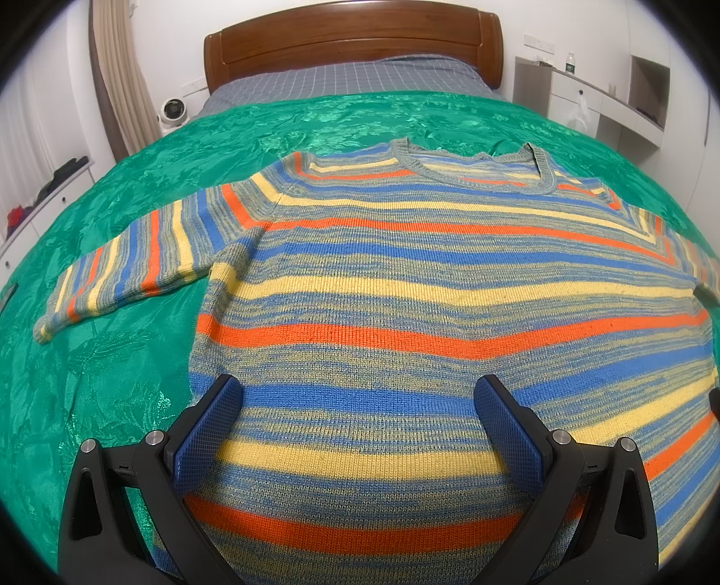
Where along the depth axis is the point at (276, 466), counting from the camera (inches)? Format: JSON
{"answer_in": 2.8}

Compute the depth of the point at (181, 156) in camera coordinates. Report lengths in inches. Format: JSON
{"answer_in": 14.5}

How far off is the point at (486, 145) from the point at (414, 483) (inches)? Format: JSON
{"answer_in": 13.9}

